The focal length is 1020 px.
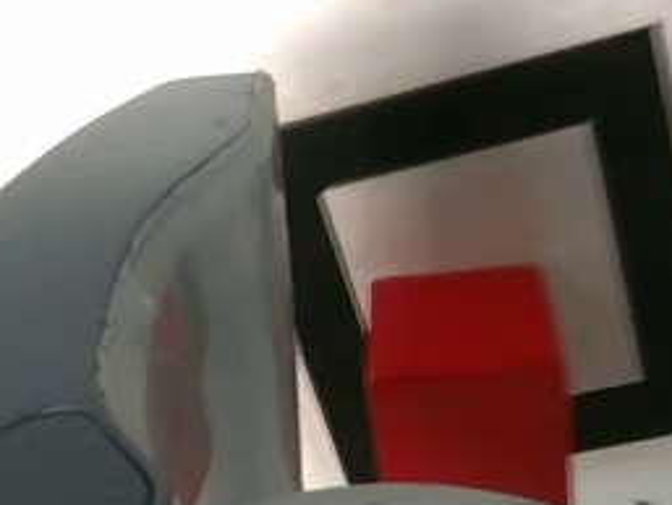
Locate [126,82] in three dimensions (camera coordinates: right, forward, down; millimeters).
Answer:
(-47, 225, -38)

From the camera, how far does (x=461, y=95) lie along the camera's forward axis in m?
0.224

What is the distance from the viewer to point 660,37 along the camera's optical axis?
0.711ft

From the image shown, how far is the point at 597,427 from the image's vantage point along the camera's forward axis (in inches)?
10.42

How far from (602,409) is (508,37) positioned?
100mm

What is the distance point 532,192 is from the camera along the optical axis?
0.235 meters

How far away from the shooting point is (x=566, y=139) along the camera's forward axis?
22.8 centimetres

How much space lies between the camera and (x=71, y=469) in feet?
0.230

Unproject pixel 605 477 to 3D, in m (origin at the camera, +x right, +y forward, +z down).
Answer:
(0.069, 0.272, 0.057)

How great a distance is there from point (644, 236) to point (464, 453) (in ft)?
0.217

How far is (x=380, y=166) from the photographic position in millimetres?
233

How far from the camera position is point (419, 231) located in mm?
240

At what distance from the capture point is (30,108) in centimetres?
22.8

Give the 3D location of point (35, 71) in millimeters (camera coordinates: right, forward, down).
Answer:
(-68, 224, -41)

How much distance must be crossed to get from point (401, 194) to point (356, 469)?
0.080 meters
